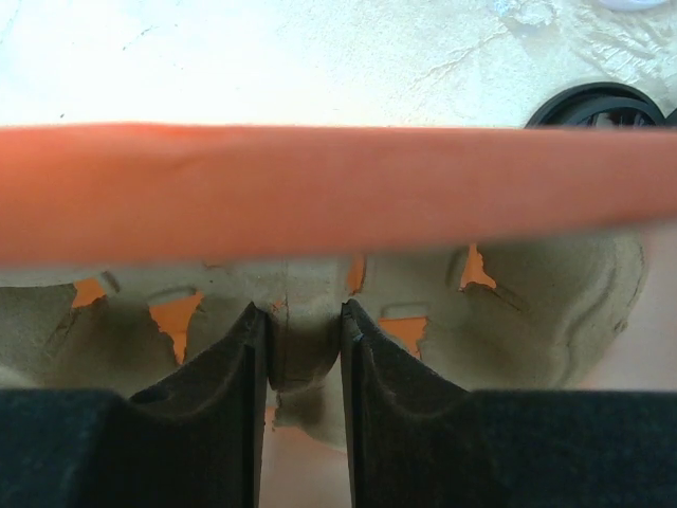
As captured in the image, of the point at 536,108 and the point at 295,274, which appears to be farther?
the point at 536,108

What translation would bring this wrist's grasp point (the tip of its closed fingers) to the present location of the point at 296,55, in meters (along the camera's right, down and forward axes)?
(-0.013, -0.130, 0.112)

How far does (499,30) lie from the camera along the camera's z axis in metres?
0.27

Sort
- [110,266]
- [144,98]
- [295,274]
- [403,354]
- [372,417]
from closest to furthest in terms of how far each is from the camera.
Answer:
[372,417], [403,354], [295,274], [110,266], [144,98]

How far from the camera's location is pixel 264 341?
118mm

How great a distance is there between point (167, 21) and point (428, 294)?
0.690 feet

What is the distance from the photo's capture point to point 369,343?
4.05 inches

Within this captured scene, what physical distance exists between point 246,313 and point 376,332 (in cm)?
3.7

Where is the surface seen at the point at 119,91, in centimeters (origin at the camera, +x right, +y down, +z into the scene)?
(-12.7, -9.4, 25.8)

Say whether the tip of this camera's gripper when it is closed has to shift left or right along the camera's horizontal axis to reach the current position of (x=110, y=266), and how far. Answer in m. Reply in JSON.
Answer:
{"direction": "left", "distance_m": 0.069}

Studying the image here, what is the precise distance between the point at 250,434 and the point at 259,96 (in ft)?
0.72

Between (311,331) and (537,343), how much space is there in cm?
8.1

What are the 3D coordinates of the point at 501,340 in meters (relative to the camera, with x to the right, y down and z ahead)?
(0.059, 0.031, 0.169)

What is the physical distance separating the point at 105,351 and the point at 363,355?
4.46 inches

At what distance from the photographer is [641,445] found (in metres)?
0.03

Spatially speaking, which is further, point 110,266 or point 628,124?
point 628,124

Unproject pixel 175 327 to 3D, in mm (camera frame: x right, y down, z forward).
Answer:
(-63, 28, 173)

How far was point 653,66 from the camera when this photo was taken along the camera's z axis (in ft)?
0.90

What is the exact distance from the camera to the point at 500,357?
16.8cm

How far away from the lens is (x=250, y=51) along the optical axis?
0.26m

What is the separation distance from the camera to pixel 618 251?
14.0 cm

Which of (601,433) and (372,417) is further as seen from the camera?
(372,417)

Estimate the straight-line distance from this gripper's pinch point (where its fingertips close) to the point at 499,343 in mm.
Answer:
74

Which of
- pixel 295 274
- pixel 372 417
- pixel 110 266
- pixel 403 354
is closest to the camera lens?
pixel 372 417

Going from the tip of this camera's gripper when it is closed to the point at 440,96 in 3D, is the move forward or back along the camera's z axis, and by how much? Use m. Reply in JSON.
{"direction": "forward", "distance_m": 0.122}

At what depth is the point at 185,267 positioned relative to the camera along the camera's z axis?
0.525ft
